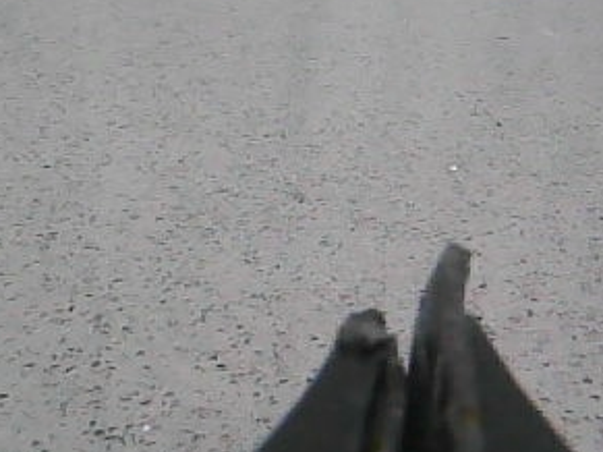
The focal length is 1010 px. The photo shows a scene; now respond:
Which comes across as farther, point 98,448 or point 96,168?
point 96,168

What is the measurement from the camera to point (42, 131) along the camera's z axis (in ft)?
1.414

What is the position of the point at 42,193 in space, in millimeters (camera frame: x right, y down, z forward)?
(-91, -12, 377)

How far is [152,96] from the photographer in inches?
18.72

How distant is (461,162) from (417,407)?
313 millimetres

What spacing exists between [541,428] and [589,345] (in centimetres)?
21.5

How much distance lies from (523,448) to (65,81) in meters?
0.434

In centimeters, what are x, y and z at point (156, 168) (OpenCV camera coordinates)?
(-5.6, -2.2, 40.2)

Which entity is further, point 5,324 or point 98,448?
point 5,324

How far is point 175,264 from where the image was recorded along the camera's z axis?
0.333 m

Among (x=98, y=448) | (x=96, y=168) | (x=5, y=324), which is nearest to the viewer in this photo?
(x=98, y=448)

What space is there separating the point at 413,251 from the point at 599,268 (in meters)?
0.064

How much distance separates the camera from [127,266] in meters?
0.331

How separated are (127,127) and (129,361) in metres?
0.176

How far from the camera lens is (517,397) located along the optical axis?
3.82 inches

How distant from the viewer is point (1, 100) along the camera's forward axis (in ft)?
1.524

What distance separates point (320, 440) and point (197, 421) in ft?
0.579

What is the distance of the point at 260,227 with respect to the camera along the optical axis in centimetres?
35.9

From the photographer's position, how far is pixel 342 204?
379 millimetres

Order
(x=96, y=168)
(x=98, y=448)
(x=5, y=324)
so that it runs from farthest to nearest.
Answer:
(x=96, y=168)
(x=5, y=324)
(x=98, y=448)

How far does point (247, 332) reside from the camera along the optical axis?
0.977ft

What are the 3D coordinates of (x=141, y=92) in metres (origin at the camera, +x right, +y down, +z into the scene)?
(-0.073, -0.062, 0.481)
